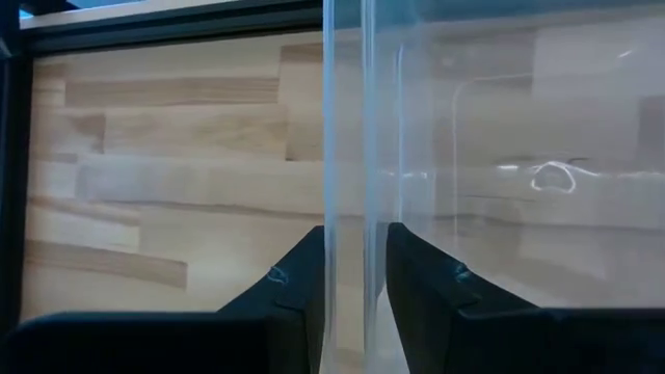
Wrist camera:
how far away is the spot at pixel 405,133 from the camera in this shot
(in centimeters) I'd say 22.8 cm.
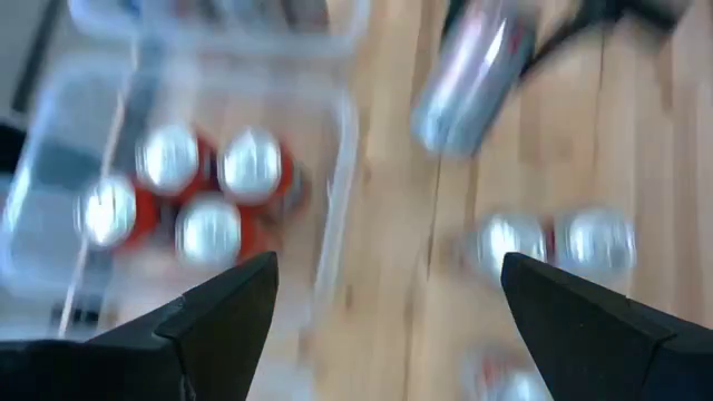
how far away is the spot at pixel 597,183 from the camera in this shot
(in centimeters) I'd say 41.6 cm.
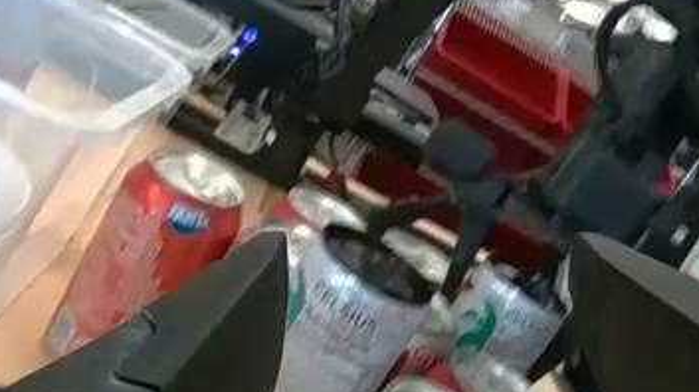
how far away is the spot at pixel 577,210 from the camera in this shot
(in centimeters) I'd say 33.9 cm.
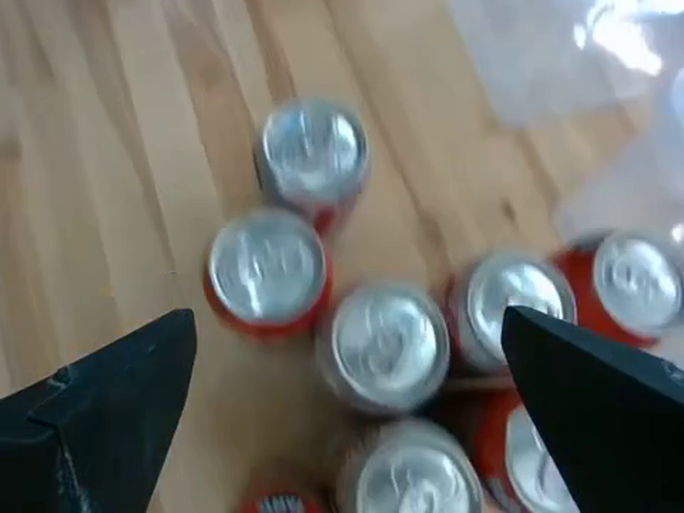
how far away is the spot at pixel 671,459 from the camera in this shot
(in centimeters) I'd say 6.9 cm.
